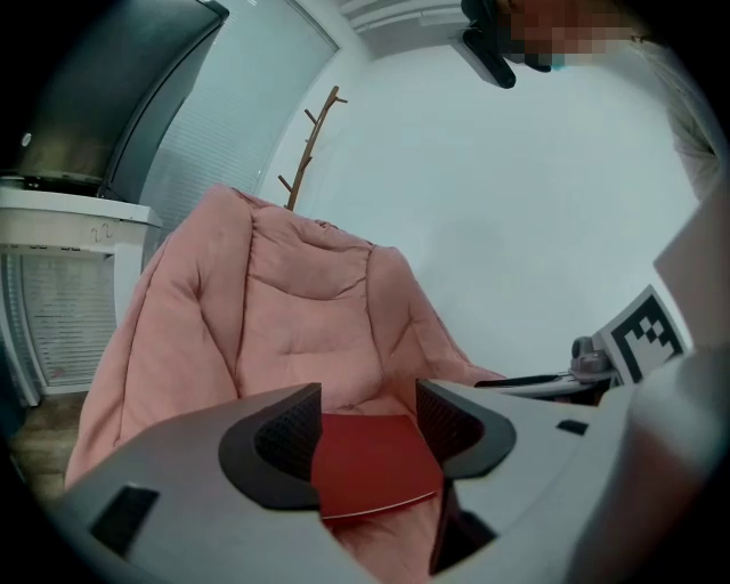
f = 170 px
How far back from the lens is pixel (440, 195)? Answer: It's about 0.572 m away.
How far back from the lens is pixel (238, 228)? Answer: It's about 0.292 m away.
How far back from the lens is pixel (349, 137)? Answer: It's about 0.815 m away.
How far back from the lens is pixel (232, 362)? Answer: It's about 0.237 m away.
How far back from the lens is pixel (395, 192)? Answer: It's about 0.663 m away.
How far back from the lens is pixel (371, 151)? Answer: It's about 0.733 m away.
